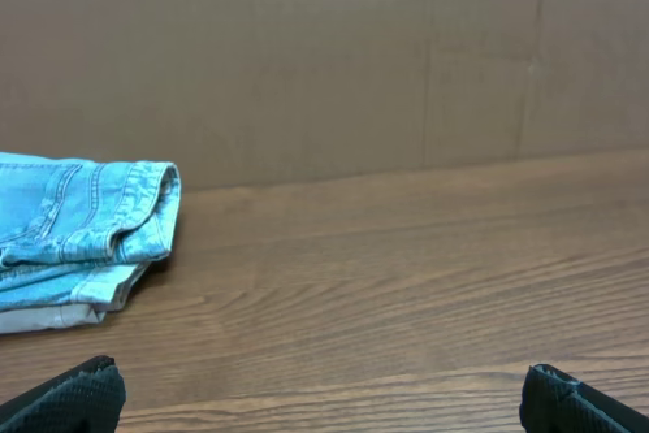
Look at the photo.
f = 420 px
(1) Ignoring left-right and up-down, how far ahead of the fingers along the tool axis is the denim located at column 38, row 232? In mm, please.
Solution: 281 millimeters
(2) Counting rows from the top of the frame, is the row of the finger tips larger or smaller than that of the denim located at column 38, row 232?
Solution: larger
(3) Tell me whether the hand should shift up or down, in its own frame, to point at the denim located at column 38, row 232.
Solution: down
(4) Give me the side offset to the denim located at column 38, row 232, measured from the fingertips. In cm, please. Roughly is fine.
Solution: left by 27 centimeters
